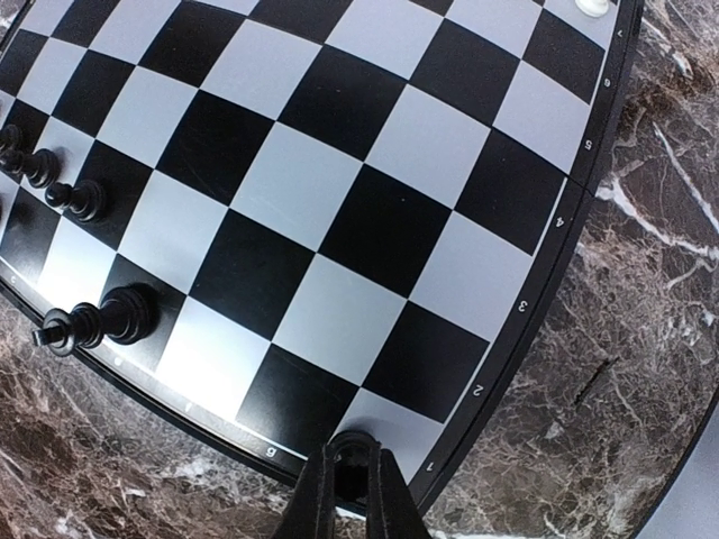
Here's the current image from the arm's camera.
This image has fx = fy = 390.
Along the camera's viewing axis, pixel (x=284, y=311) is twelve centimetres out.
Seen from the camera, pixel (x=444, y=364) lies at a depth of twelve centimetres.
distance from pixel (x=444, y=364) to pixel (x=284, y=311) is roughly five centimetres
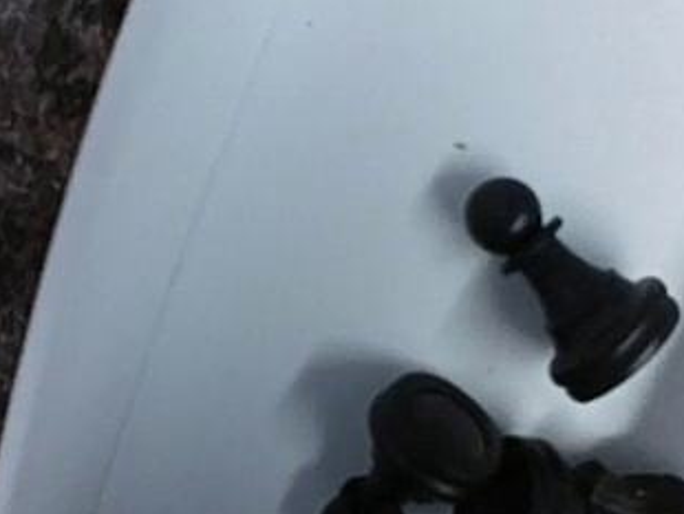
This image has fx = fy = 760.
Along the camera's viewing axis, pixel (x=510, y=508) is eight centimetres out.
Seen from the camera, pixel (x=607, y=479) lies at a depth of eight centimetres.
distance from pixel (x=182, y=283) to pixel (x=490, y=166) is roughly four centimetres
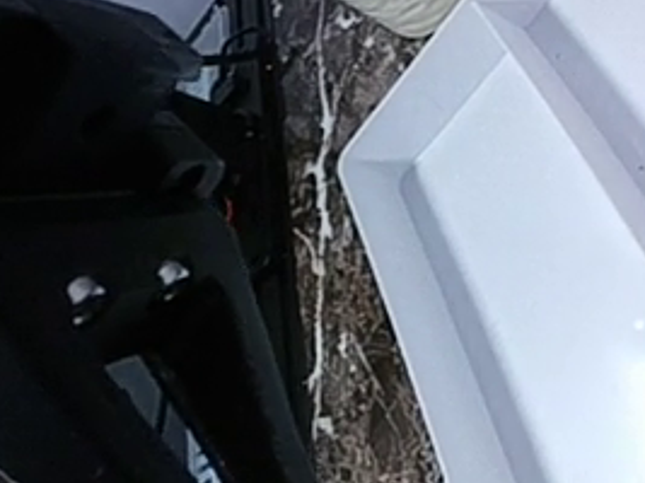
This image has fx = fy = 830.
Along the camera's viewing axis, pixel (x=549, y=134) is thirty-three centimetres out.
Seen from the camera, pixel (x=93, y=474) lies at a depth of nine centimetres.
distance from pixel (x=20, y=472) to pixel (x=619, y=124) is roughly twenty-seven centimetres
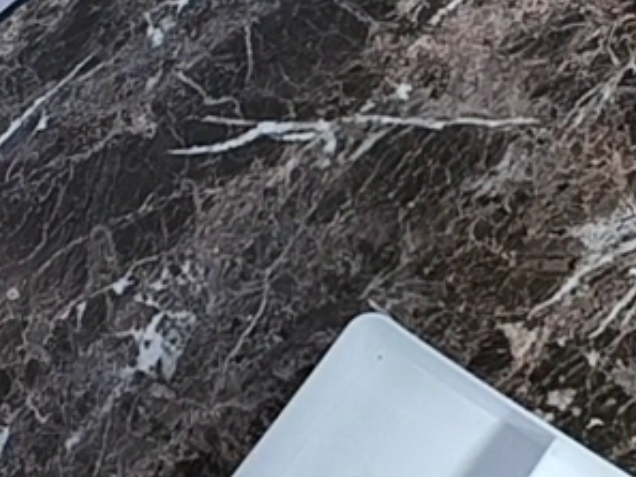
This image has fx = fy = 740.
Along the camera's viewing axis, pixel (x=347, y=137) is thirty-three centimetres out.
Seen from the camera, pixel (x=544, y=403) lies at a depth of twenty-six centimetres.
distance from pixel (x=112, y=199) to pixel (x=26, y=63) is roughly twelve centimetres
